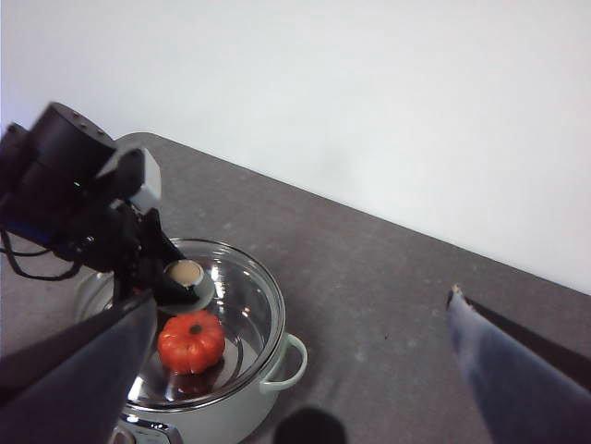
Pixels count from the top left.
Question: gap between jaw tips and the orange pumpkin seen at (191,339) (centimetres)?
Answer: Around 41 centimetres, I'd say.

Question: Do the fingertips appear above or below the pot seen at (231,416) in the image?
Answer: In the image, the fingertips are above the pot seen at (231,416).

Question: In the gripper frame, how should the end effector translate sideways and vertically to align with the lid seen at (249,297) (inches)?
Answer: Shift 3 inches left and 9 inches down.

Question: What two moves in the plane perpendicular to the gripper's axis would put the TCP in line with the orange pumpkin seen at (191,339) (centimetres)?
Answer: You'd move 13 centimetres left and 24 centimetres down.

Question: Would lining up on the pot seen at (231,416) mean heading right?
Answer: No.

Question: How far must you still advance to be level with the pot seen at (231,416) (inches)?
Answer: About 9 inches along the axis.

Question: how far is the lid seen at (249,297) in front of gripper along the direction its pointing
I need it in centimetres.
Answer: The lid seen at (249,297): 37 centimetres.

